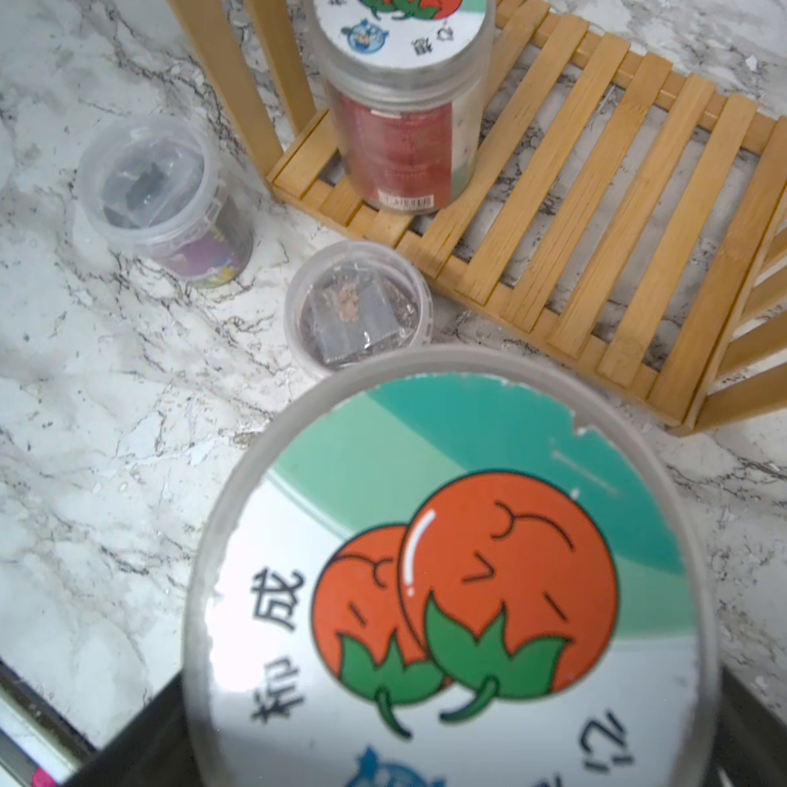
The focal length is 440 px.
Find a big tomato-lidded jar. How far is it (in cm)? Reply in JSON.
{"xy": [403, 53], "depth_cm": 18.3}
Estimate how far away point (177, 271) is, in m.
0.248
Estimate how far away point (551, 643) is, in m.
0.066
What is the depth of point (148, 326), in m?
0.268
